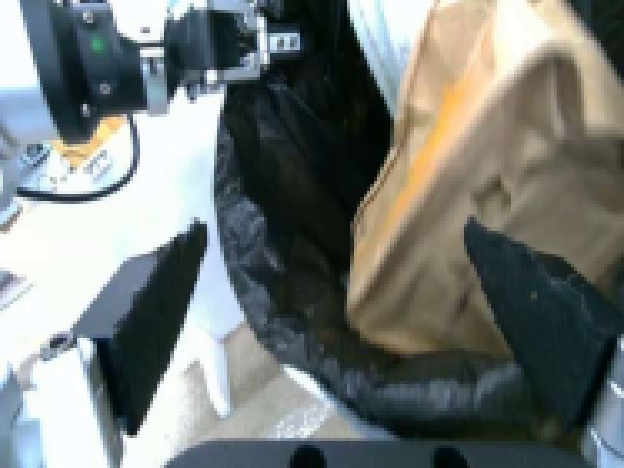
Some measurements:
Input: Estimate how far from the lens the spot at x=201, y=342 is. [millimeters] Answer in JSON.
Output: {"result_mm": 759}
